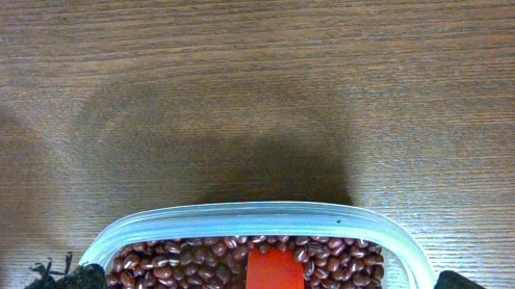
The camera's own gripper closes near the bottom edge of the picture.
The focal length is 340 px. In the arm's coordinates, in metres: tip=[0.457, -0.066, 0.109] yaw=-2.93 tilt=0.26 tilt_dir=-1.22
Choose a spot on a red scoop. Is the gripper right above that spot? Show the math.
Red scoop: at (275, 280)
Spot straight below the gripper: (278, 227)
Gap right in the picture ≈ -0.001 m
Gap up in the picture ≈ -0.035 m
Picture right, in the arm's axes = (cos(yaw), sin(yaw)) = (cos(-2.93), sin(-2.93)) = (-0.978, -0.210)
Picture up, in the arm's axes = (-sin(yaw), cos(yaw)) = (0.210, -0.978)
Move = gap right · picture right + gap up · picture up = -0.001 · (-0.978, -0.210) + (-0.035) · (0.210, -0.978) = (-0.006, 0.034) m
New position = tip + move = (0.457, -0.066) + (-0.006, 0.034) = (0.451, -0.032) m
Distance to move = √((-0.006)² + 0.034²) = 0.035 m
Lined up (within 0.02 m)? 0.035 ≥ 0.02, so no
